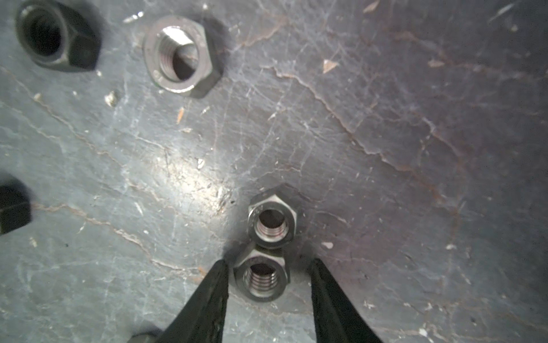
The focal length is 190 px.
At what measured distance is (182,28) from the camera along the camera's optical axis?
0.066m

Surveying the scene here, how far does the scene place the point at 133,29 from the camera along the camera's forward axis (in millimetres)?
79

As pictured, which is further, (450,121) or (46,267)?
(46,267)

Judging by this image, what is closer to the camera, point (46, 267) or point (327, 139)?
point (327, 139)

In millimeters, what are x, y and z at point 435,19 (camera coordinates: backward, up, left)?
(-73, 52, -63)

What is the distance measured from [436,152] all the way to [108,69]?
0.478 ft

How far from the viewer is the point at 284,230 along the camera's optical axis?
0.279 ft

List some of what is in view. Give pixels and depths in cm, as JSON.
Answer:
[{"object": "silver nut", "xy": [263, 276], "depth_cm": 9.6}]

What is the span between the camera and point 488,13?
7.2 centimetres

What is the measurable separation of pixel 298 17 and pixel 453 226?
11.1 cm

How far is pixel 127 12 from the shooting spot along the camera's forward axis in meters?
0.077

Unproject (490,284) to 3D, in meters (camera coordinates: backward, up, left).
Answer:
(-0.095, -0.056, -0.109)

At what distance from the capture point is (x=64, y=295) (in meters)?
0.108

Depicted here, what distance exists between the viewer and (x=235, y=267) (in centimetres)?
9.0

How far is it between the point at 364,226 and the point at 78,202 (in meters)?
0.141

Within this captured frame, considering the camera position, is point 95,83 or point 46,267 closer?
point 95,83

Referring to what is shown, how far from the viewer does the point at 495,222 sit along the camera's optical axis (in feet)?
0.290

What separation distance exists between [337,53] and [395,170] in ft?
0.177
